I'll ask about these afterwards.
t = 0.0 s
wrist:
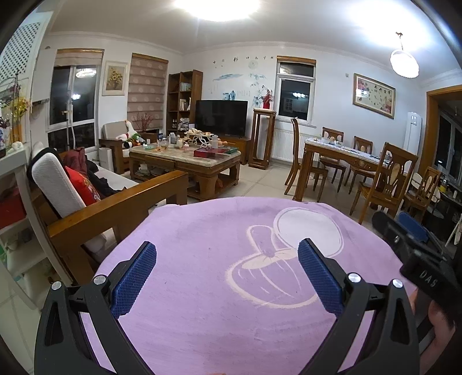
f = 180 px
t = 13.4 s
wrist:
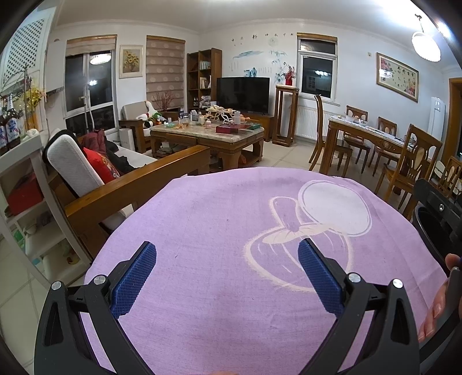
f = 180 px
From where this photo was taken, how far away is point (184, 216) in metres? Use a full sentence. The distance between the lens and point (184, 216) is 0.4 m.
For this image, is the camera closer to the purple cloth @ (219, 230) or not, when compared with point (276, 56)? yes
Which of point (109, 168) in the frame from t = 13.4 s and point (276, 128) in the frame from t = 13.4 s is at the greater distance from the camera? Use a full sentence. When point (109, 168) in the frame from t = 13.4 s and point (276, 128) in the frame from t = 13.4 s are compared by camera distance, the farther is point (276, 128) in the frame from t = 13.4 s.
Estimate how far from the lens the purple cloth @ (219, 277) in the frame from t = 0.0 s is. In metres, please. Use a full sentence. Along the camera's viewing axis, the purple cloth @ (219, 277) in the frame from t = 0.0 s is 0.3 m out.
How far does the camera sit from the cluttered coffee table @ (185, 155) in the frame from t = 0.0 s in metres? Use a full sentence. The distance between the lens and the cluttered coffee table @ (185, 155) in the frame from t = 0.0 s is 2.1 m.
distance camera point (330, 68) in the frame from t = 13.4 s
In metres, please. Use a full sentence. Point (330, 68) in the frame from t = 13.4 s sits 2.5 m from the camera.
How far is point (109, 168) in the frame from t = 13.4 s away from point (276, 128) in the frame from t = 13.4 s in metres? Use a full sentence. Measured point to point, point (109, 168) in the frame from t = 13.4 s and point (276, 128) in the frame from t = 13.4 s are 3.1 m apart.
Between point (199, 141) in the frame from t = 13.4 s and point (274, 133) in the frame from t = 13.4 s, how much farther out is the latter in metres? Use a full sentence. From the camera, point (274, 133) in the frame from t = 13.4 s is more distant than point (199, 141) in the frame from t = 13.4 s by 1.3 m.
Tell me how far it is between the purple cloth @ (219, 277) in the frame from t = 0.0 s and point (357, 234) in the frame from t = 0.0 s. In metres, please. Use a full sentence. The distance of the purple cloth @ (219, 277) in the frame from t = 0.0 s from point (357, 234) in the frame from t = 0.0 s is about 0.4 m.
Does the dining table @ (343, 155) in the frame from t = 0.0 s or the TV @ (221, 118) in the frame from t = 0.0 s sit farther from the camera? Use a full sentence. Depth comparison of the dining table @ (343, 155) in the frame from t = 0.0 s and the TV @ (221, 118) in the frame from t = 0.0 s: the farther is the TV.
